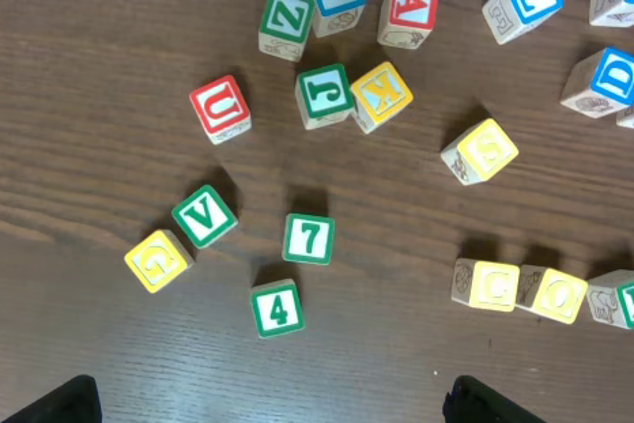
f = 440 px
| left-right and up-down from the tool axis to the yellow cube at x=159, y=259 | 6.9 centimeters left, 5.9 centimeters down. |
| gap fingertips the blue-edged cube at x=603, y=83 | 31.5 centimeters. |
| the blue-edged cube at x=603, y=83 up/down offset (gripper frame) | 4.2 centimeters up. |
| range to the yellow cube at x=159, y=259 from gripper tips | 19.9 centimeters. |
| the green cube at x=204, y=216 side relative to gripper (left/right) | Left. |
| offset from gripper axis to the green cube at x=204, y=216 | 4.1 centimeters left, 3.5 centimeters down. |
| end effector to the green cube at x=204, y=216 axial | 18.8 centimeters. |
